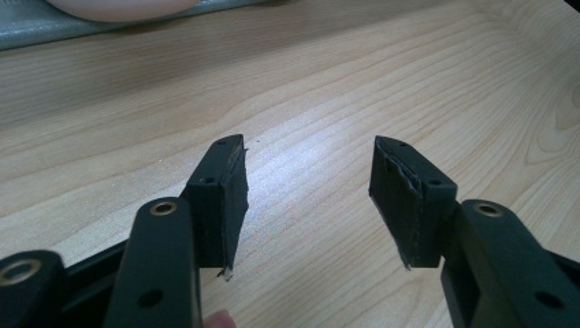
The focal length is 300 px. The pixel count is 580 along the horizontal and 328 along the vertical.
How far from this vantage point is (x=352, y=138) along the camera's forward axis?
0.176m

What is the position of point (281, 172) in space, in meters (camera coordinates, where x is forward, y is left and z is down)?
(0.151, 0.005, 0.004)

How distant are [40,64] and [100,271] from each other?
129 millimetres

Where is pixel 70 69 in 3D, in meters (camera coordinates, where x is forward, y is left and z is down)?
(0.144, 0.107, -0.047)

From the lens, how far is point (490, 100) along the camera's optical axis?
0.241 meters

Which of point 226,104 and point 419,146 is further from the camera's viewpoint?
point 419,146

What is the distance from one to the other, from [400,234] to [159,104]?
0.127 meters

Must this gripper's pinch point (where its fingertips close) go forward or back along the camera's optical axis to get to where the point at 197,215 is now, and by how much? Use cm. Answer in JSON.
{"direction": "back", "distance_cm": 3.1}

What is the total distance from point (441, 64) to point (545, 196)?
12.3 centimetres

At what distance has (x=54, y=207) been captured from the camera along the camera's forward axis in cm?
11.4

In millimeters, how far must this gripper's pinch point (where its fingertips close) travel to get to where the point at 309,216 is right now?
48

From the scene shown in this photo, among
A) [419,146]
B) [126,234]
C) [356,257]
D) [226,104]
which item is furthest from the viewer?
[419,146]

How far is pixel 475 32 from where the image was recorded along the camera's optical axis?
29.2 centimetres

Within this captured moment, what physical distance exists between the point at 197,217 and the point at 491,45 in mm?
332

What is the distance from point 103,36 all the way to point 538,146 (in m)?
0.307

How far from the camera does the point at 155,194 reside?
0.128 metres

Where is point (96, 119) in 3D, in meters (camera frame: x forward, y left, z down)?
(0.136, 0.089, -0.021)

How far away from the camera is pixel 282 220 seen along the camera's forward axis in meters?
0.139

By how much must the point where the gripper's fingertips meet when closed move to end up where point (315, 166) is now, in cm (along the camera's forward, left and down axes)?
(5.2, -0.9, 0.6)

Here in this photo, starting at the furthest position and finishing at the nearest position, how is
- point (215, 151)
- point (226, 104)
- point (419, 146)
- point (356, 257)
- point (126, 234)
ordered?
point (419, 146) > point (226, 104) > point (356, 257) > point (126, 234) > point (215, 151)

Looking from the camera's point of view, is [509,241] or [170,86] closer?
[509,241]

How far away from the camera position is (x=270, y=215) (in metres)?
0.138

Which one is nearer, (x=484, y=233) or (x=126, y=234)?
(x=484, y=233)

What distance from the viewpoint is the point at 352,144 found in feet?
0.572

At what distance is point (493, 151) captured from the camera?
0.689 ft

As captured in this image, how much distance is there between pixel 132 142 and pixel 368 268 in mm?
125

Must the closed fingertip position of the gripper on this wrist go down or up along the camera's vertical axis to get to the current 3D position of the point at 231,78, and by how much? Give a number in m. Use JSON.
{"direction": "up", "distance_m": 0.045}
